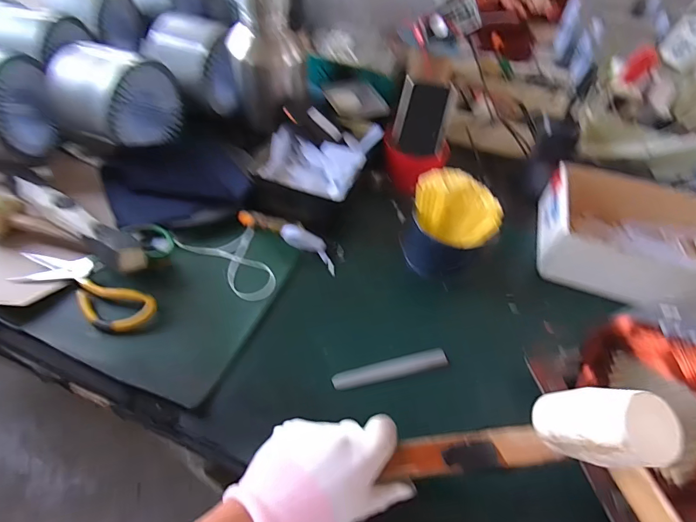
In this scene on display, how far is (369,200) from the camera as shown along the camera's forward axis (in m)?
0.65

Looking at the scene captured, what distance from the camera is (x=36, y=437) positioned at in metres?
1.02

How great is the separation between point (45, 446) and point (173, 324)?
2.857ft

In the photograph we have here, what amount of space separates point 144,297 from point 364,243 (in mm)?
301

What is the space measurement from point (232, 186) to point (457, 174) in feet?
1.04

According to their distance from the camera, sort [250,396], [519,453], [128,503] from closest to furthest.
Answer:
[519,453], [250,396], [128,503]

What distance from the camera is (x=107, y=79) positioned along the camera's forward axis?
57.9 centimetres

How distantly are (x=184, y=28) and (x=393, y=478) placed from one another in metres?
0.81

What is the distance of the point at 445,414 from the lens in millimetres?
454

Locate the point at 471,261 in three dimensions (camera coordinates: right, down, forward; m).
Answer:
(0.165, 0.001, 0.547)

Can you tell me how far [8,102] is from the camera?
0.58 metres

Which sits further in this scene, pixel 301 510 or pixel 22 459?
pixel 22 459

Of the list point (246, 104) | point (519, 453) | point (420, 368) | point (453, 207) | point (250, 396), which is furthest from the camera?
point (246, 104)

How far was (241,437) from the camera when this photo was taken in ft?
1.28

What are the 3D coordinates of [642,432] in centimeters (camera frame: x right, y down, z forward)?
(16.5, 9.6, 22.9)

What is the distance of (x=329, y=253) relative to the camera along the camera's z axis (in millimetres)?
564

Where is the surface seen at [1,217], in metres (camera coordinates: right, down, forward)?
(-0.456, -0.057, 0.539)

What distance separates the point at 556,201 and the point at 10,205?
2.464 feet

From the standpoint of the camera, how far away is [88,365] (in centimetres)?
42.9

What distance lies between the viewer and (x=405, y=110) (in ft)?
2.21

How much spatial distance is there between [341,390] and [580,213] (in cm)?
48.1

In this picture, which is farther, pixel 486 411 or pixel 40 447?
pixel 40 447
